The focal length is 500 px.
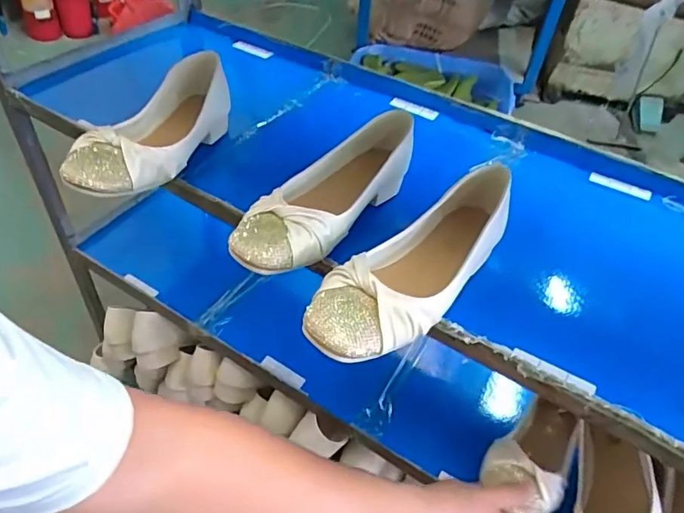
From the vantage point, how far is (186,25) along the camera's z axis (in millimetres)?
841

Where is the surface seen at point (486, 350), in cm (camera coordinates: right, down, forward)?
(12.1, 8.0, 42.6)

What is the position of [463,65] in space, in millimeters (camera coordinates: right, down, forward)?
(482, -756, 2003)

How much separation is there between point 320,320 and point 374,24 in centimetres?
191.7

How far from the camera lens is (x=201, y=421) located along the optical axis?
0.35 m

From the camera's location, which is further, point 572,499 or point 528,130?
point 528,130

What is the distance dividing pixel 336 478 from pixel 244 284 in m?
0.46

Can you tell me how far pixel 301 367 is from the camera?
78.0 cm

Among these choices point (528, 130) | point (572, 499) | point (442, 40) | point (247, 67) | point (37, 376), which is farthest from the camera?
point (442, 40)

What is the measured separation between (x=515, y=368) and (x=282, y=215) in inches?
9.13

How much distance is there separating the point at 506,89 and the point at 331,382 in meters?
1.36

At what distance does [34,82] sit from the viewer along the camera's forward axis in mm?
719

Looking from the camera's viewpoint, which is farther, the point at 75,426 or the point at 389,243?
the point at 389,243

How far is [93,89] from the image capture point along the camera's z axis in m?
0.77

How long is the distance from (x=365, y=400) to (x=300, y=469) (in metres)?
0.37

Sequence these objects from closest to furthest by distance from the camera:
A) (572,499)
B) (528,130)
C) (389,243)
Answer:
(389,243) → (572,499) → (528,130)

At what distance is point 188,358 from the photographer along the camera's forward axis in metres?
0.80

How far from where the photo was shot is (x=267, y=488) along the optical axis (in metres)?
0.37

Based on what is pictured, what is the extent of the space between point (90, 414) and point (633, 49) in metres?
2.08

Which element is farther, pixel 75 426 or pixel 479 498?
pixel 479 498

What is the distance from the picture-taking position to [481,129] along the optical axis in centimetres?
67.8

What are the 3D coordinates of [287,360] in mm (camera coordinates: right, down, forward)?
(-87, 164, 783)

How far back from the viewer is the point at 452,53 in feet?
6.82
